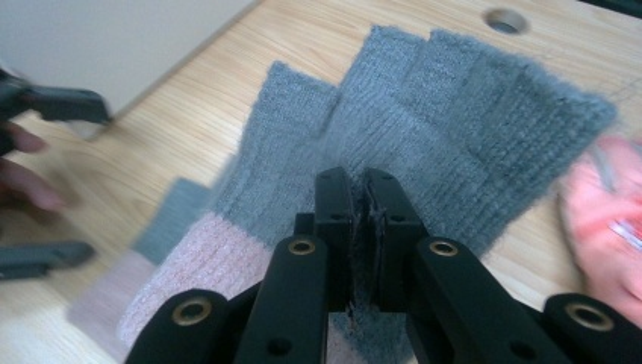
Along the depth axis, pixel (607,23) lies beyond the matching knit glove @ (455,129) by 280 mm.
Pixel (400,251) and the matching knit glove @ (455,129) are 44 mm apart.
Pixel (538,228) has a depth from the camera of 250 mm.
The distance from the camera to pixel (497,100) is 92 mm.
